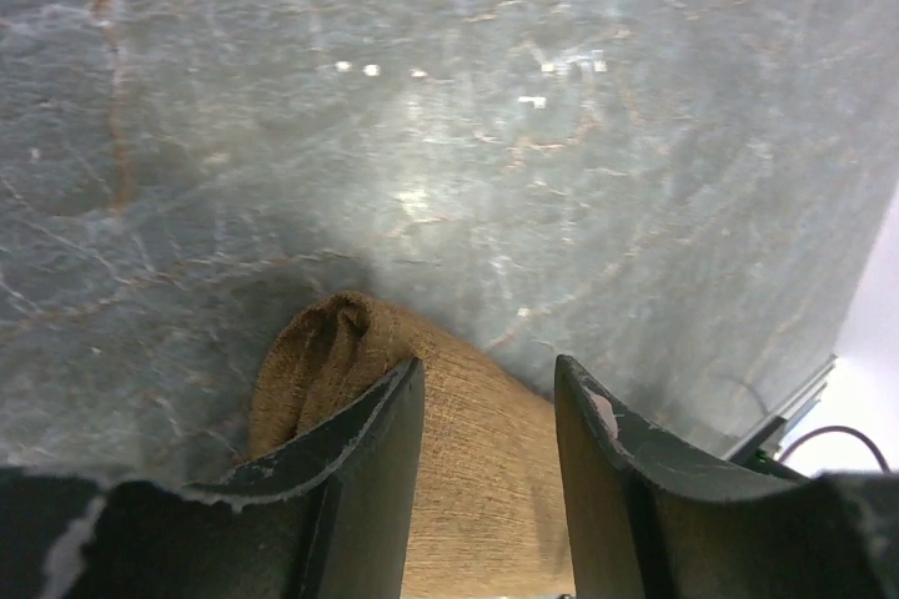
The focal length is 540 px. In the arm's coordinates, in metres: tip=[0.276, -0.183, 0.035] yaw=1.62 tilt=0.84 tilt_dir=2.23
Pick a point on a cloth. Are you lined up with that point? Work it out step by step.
Cloth: at (490, 533)
Spot straight below the gripper: (441, 343)
Offset right in the image: about 0.001 m
Offset up in the image: about -0.065 m
Image right, in the arm's axes = (cos(yaw), sin(yaw)) = (cos(1.62), sin(1.62)) = (-0.049, 0.999)
Image up, in the arm's axes = (-sin(yaw), cos(yaw)) = (-0.999, -0.049)
Move = offset right * image right + offset up * image up = 0.001 * (-0.049, 0.999) + (-0.065) * (-0.999, -0.049) = (0.065, 0.004) m
New position = tip + move = (0.276, -0.183) + (0.065, 0.004) = (0.341, -0.179) m
Length of the move = sqrt(0.065^2 + 0.004^2) = 0.065 m
Lined up (within 0.02 m)? 0.065 >= 0.02, so no
